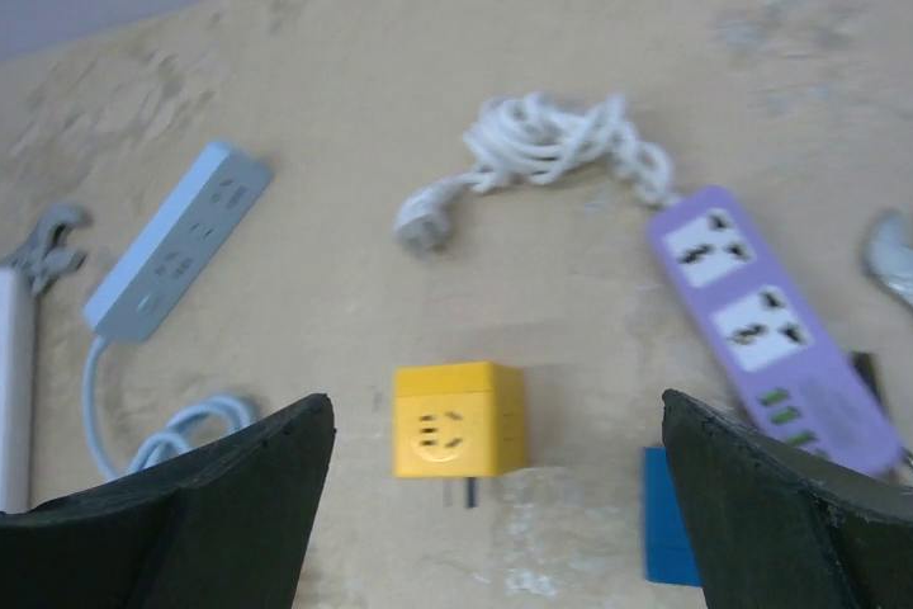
> Is the target, the yellow plastic cube socket at pixel (458, 400), left or right of where the fingers are? Use a full sentence.
The yellow plastic cube socket at pixel (458, 400) lies to the gripper's left.
> In the direction the gripper is pointing, how far off is the yellow plastic cube socket at pixel (458, 400)? Answer in inches. Use a full sentence.
In the pointing direction, the distance still to close between the jaws and the yellow plastic cube socket at pixel (458, 400) is 3.1 in.
